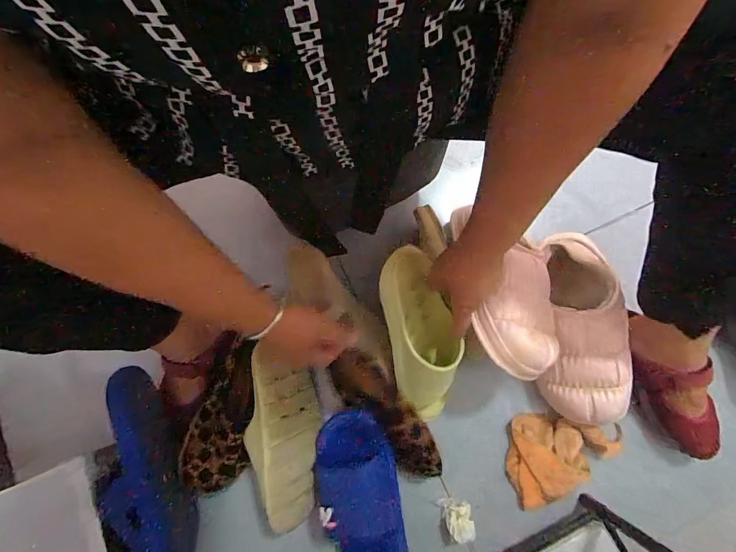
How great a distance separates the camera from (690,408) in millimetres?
502

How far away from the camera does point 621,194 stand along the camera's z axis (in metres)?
0.56

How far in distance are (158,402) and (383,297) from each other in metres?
0.34

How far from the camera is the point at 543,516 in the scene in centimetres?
51.7

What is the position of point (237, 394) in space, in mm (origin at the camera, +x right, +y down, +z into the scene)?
(-185, 169, 516)

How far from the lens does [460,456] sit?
58.6 cm

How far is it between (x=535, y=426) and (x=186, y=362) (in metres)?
0.52

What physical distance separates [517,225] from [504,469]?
416mm

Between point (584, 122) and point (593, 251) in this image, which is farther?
point (593, 251)

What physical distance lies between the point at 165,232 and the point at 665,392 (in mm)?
672

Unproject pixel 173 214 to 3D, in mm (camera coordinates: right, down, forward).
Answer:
(-150, -47, 281)

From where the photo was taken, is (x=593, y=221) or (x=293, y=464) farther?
(x=593, y=221)

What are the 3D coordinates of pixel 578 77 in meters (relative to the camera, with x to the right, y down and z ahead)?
(0.126, -0.119, 0.219)

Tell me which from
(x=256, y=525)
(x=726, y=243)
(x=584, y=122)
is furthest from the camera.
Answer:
(x=256, y=525)

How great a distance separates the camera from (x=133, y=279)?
0.27 metres

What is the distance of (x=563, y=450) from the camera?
0.52 m

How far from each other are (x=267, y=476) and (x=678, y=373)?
576mm

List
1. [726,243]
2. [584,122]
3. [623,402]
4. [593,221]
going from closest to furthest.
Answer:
1. [584,122]
2. [726,243]
3. [623,402]
4. [593,221]

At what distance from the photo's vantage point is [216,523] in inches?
20.16

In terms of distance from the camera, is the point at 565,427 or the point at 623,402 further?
the point at 565,427

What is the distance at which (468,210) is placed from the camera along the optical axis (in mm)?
538

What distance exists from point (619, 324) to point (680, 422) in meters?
0.19

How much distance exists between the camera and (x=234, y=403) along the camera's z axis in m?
0.51
